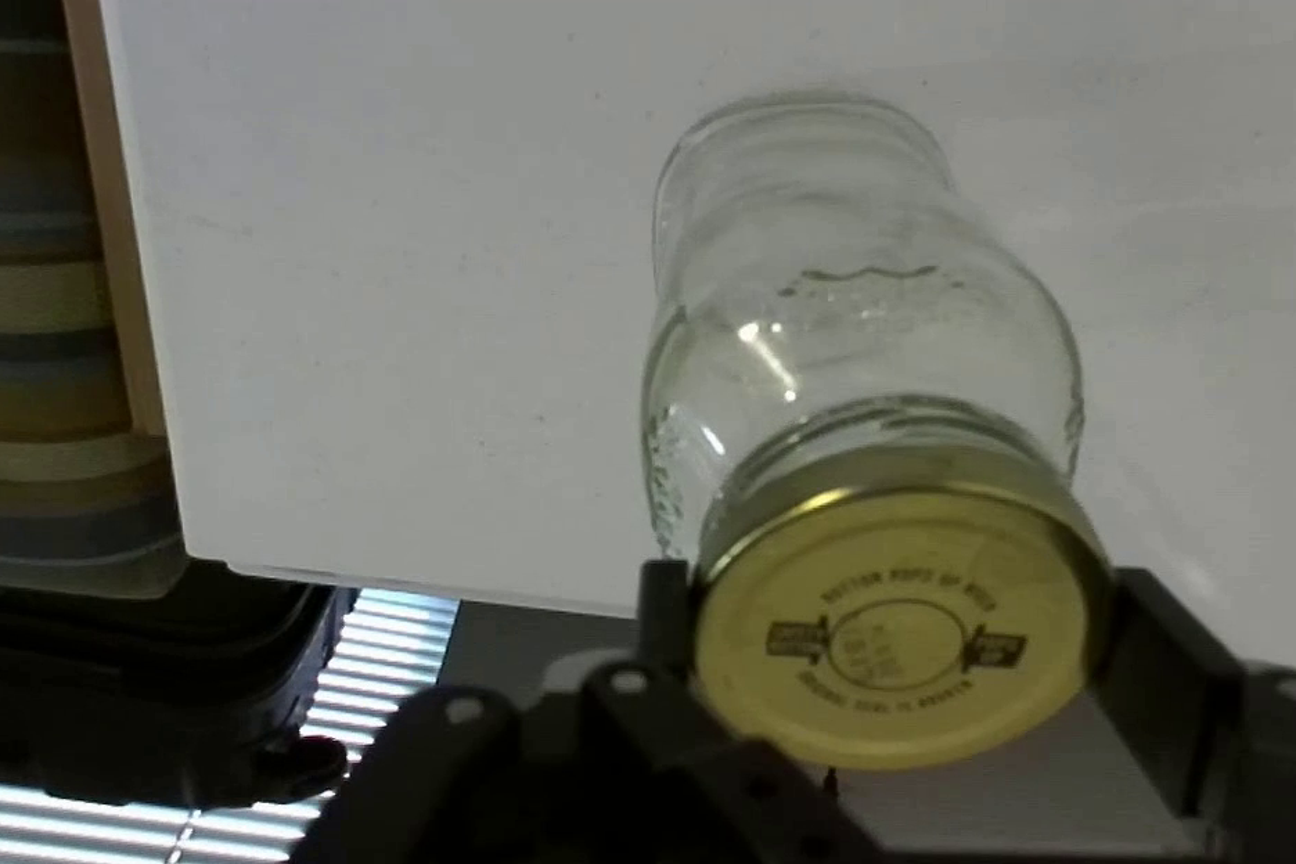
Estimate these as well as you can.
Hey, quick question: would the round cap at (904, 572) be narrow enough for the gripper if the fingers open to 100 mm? Yes.
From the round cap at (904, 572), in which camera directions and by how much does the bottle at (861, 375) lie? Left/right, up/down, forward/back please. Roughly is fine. 4 mm to the left, 31 mm up, 16 mm forward.
